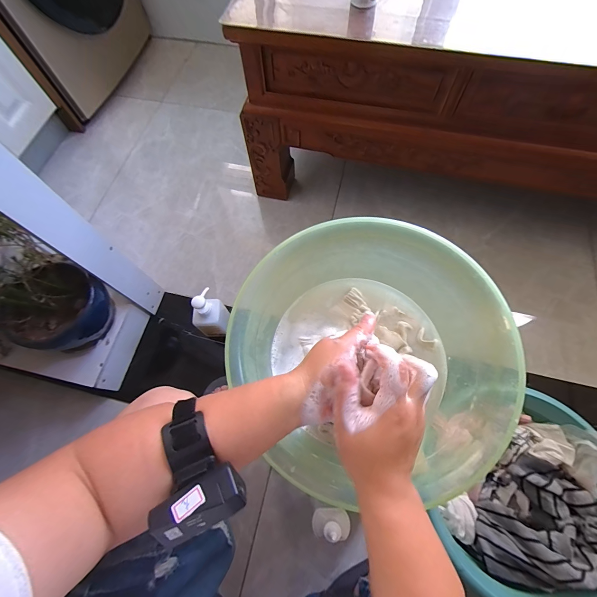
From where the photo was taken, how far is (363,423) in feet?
0.857

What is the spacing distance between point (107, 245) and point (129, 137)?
0.692 m

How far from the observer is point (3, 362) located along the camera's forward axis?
2.390 feet

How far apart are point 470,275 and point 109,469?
1.516 ft

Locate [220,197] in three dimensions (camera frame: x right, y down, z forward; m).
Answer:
(-0.266, -0.345, 1.027)

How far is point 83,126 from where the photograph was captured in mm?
1090

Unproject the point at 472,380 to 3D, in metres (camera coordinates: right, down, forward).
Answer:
(0.247, 0.116, 0.425)

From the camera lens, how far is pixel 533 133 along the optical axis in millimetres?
657

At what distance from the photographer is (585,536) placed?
0.554m

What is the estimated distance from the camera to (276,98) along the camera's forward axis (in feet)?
2.341

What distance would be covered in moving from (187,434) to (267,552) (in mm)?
594

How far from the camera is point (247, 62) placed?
65.4cm

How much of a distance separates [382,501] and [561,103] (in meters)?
0.793

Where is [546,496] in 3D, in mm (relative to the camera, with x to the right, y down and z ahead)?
(492, 392, 594)

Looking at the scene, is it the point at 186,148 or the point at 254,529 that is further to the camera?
the point at 186,148

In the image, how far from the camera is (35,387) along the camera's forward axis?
881 mm

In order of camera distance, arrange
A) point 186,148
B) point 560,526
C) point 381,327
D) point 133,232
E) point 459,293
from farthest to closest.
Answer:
1. point 186,148
2. point 133,232
3. point 560,526
4. point 381,327
5. point 459,293

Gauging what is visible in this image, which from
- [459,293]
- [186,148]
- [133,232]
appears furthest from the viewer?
[186,148]

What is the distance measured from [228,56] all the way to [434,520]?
1.662 m

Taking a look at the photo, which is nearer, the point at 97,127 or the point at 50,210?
the point at 50,210

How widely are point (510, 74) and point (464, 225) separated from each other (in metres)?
0.458

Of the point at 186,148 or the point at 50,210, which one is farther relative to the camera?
the point at 186,148

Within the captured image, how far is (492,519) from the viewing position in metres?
0.589
